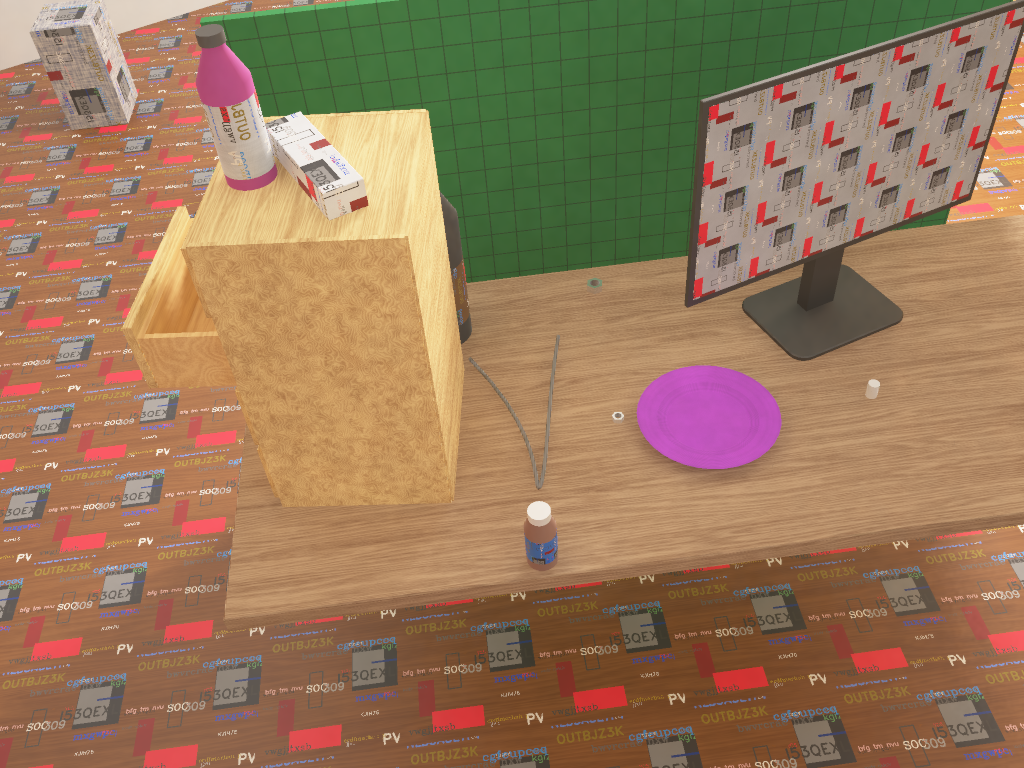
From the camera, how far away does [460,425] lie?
1.49 metres

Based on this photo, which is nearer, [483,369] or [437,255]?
[437,255]

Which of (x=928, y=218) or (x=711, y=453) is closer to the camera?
(x=711, y=453)

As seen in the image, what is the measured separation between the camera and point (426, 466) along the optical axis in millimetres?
1326

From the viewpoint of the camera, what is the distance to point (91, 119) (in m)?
3.61

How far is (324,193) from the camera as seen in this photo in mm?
1063

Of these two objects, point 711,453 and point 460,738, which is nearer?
point 711,453

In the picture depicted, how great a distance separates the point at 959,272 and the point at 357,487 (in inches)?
42.58

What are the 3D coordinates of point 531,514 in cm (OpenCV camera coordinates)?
(2.5, 16.5, 122.9)

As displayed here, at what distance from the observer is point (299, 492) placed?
4.501ft

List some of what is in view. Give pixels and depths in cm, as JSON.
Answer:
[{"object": "monitor", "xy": [841, 172], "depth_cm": 141.0}]

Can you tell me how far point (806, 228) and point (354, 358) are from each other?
717mm

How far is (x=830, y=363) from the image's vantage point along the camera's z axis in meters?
1.53

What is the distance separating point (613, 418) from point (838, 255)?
1.492 feet

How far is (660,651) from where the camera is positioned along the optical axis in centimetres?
195.6

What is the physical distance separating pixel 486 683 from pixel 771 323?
90.8 centimetres

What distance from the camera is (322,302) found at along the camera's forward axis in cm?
112.3

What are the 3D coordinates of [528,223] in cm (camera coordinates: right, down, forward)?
(3.3, -32.2, 195.1)
